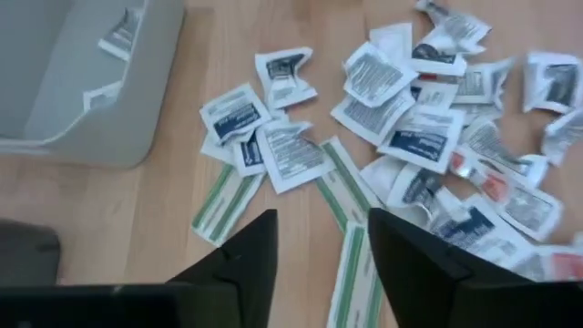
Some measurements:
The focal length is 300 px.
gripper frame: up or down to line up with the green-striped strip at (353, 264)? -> Down
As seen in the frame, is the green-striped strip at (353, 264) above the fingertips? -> No
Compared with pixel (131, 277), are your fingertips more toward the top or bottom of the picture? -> Top
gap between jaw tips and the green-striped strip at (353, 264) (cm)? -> Approximately 10.7 cm
